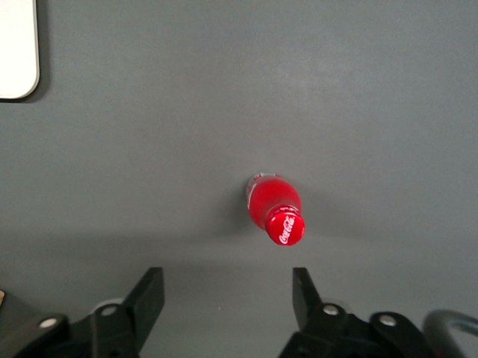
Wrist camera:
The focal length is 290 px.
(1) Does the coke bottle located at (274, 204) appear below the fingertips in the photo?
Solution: No.
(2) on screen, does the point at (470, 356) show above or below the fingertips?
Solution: The point at (470, 356) appears below the fingertips in the photo.
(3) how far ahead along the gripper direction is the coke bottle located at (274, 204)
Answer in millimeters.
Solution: 82 millimeters along the approach axis.
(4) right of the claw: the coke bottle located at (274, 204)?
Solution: Yes
